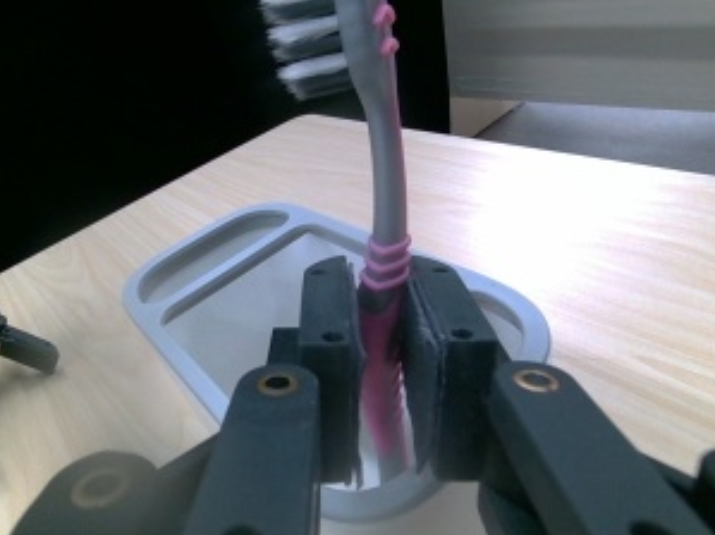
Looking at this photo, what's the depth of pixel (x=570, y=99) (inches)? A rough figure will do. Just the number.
61
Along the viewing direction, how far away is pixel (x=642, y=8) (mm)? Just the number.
1292
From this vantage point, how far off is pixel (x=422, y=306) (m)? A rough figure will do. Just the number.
0.09
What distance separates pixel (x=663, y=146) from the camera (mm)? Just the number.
1756
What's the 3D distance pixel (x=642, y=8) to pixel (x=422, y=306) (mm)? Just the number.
1518
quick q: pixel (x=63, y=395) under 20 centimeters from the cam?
No.
